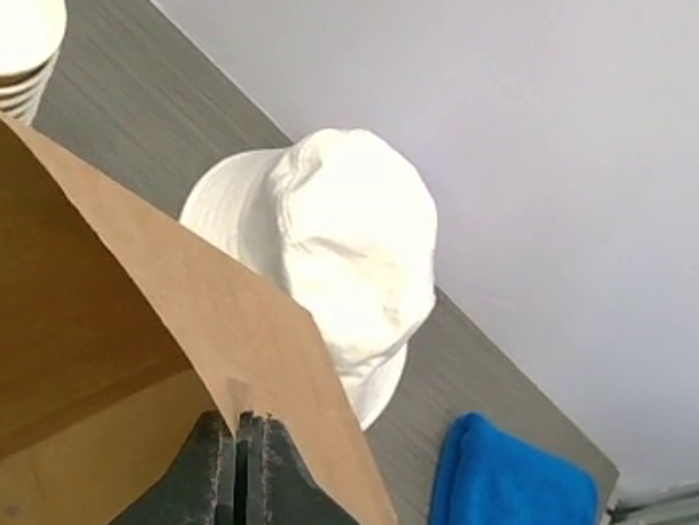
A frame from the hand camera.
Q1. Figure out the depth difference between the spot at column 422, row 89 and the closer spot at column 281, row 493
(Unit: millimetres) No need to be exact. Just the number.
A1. 553

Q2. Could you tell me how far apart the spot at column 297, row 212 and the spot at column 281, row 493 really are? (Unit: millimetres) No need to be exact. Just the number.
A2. 456

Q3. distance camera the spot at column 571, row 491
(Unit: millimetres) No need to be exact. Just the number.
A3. 685

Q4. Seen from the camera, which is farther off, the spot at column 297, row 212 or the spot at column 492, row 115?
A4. spot at column 492, row 115

